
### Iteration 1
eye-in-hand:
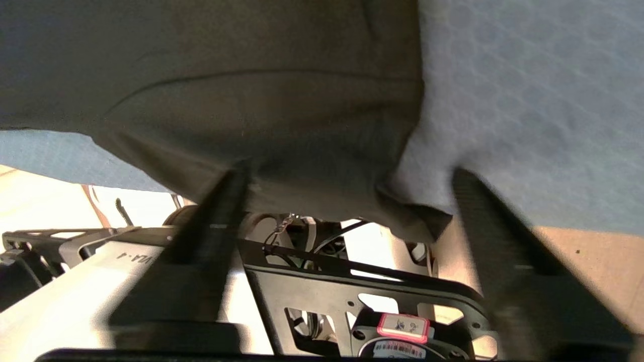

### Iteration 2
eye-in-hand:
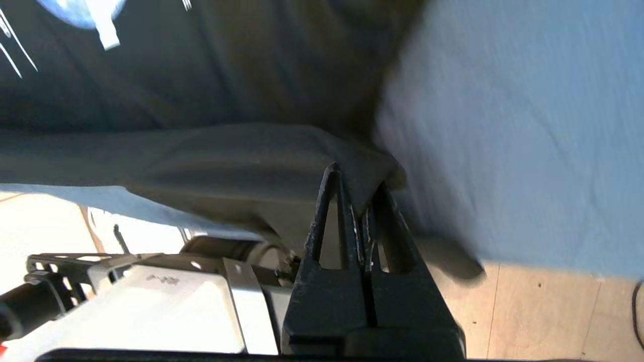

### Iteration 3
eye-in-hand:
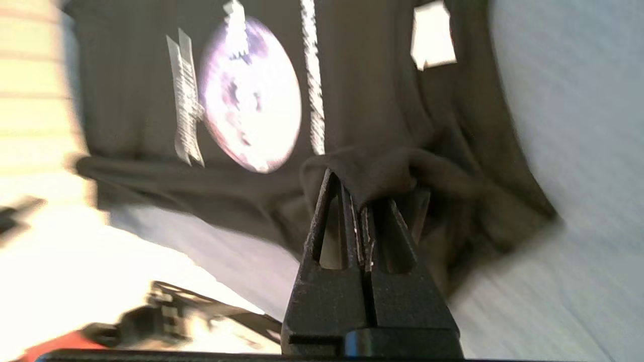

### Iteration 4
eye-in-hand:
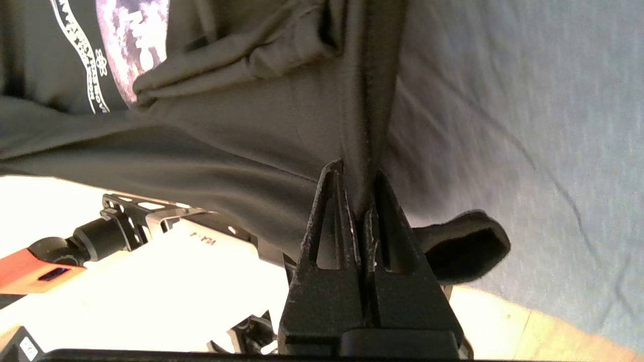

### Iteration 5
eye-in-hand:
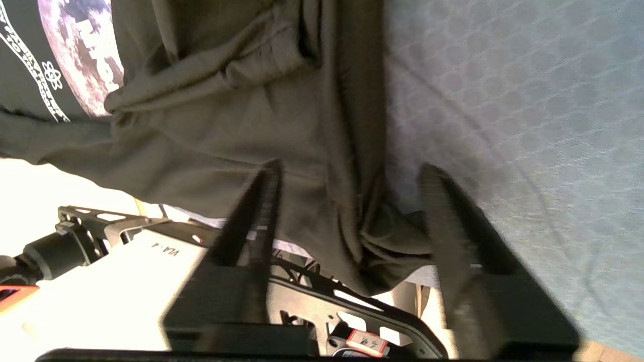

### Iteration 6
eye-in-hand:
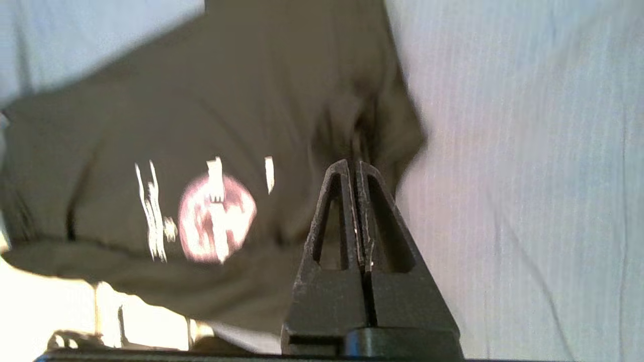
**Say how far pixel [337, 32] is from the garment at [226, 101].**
140 mm

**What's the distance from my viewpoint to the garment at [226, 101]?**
353 mm

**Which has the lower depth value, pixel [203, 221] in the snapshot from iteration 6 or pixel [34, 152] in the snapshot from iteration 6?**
pixel [203, 221] in the snapshot from iteration 6

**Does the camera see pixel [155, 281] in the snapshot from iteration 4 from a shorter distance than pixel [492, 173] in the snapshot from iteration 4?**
no

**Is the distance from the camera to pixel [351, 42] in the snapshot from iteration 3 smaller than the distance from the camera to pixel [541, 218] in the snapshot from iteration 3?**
no

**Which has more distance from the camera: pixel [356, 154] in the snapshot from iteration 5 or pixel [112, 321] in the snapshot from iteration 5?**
pixel [112, 321] in the snapshot from iteration 5

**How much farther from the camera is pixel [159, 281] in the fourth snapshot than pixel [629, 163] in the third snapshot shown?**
309 mm

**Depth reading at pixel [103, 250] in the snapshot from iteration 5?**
627 mm

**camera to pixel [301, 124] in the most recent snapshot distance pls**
305 mm

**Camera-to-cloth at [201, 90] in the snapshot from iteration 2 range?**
214 mm

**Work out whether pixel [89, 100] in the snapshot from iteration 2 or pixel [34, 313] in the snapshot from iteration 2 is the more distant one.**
pixel [34, 313] in the snapshot from iteration 2

